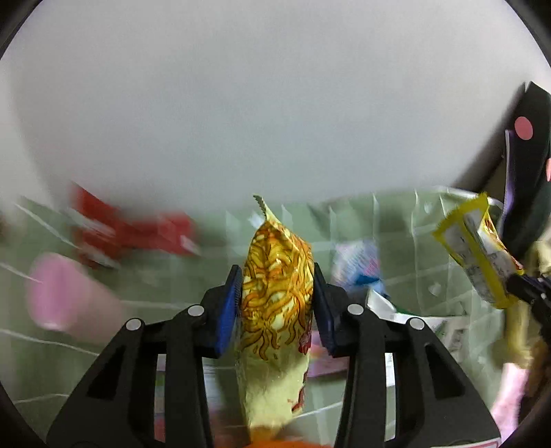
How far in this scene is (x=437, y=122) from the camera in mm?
122

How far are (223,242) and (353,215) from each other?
0.361 ft

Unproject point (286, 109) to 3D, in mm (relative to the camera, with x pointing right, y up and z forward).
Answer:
(8, 62, 107)

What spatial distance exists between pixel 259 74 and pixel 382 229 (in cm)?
15.9

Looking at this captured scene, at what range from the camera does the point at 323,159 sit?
0.14 metres

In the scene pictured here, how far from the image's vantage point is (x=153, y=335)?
0.205ft

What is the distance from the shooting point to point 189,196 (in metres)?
0.14

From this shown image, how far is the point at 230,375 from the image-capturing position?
0.11 m

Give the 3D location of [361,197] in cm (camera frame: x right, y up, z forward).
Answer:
(7.8, 2.1, 17.4)

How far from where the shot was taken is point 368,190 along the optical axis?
17.6cm

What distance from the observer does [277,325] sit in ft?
0.26

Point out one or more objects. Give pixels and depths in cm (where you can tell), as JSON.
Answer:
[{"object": "green checked tablecloth", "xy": [145, 309], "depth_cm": 12.1}, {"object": "pink cup", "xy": [65, 292]}, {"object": "red packet", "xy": [137, 234]}, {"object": "yellow noodle packet", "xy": [275, 286], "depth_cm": 8.7}]

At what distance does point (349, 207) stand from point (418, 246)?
84 mm

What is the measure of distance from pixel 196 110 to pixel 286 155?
64mm

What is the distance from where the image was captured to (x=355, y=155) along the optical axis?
142 mm

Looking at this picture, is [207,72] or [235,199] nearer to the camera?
[207,72]

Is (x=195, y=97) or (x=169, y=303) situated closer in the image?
(x=195, y=97)

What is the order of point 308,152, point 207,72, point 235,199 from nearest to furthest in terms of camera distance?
1. point 207,72
2. point 308,152
3. point 235,199
